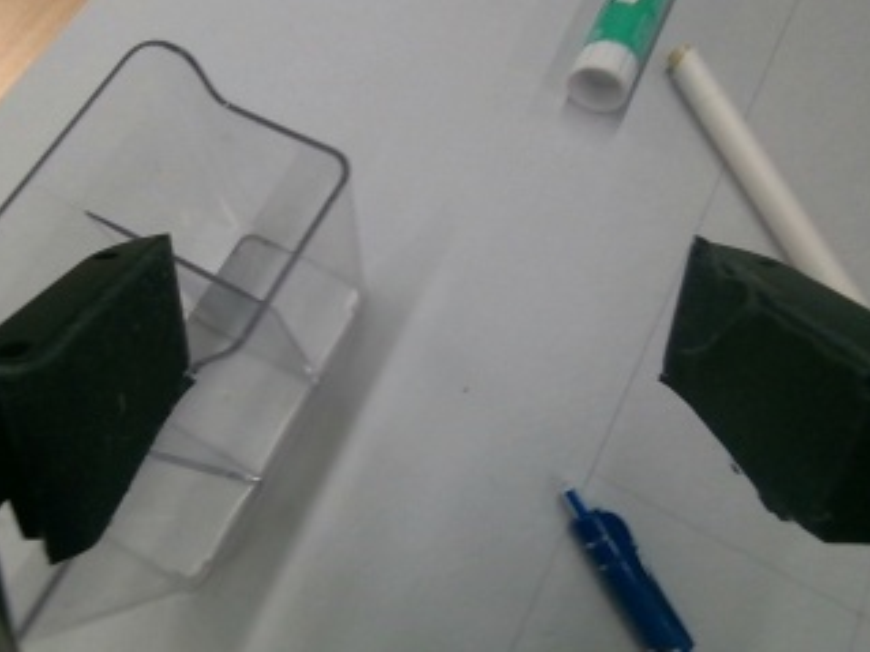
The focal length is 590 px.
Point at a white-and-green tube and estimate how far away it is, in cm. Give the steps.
Location: (625, 31)
Opposite edges: (589, 34), (643, 59)
Size in the image = sqrt((643 - 589)**2 + (59 - 34)**2) = 60 px
Real size ~ 2.4 cm
Distance from the camera = focal length * real size / size in the image = 590 * 2.4 / 60 = 23.6 cm
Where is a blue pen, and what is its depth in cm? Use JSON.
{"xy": [601, 530], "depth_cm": 19.1}
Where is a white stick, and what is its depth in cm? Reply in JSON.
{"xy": [737, 145], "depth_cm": 23.4}
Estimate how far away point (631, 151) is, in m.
0.24
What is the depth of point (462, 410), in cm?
21.3
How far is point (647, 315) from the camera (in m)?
0.22
